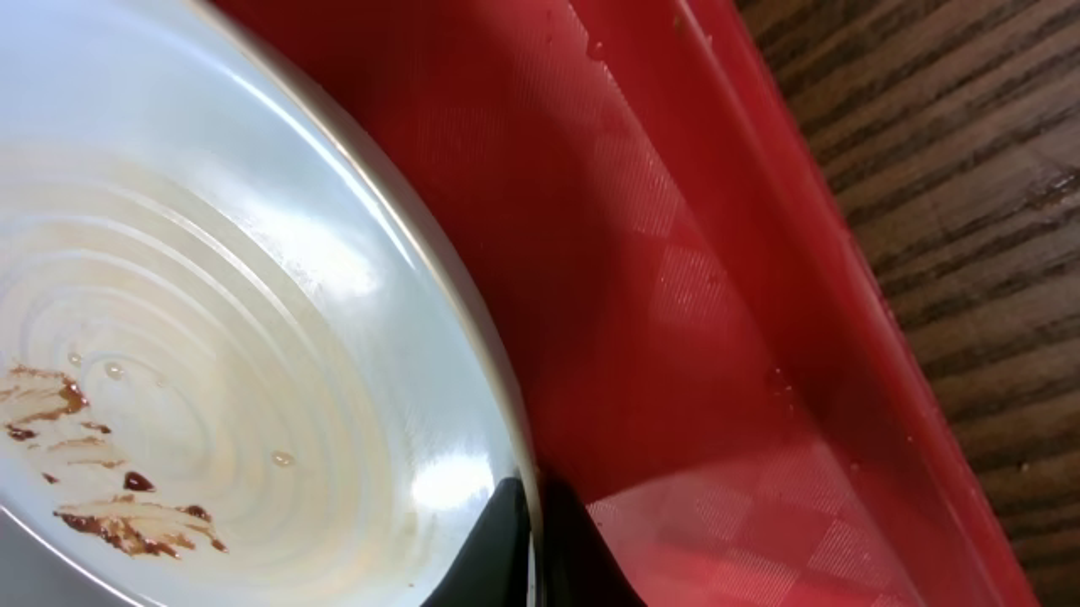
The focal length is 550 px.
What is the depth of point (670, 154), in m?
0.07
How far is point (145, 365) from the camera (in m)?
0.12
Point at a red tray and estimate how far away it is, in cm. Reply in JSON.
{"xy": [579, 120], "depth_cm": 7.2}
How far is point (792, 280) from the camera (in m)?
0.07
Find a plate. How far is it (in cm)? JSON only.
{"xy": [264, 440], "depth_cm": 11.5}
